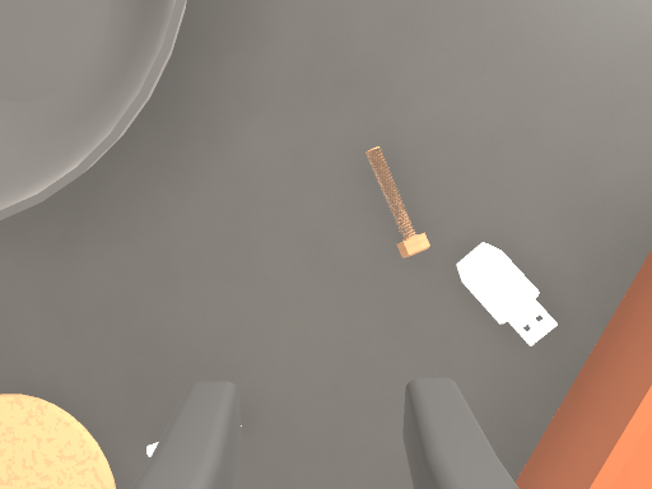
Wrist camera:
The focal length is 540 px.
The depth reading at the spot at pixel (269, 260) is 0.206 meters.
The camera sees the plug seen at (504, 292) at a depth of 0.184 meters.
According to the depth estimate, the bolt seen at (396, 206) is 0.190 meters from the camera.
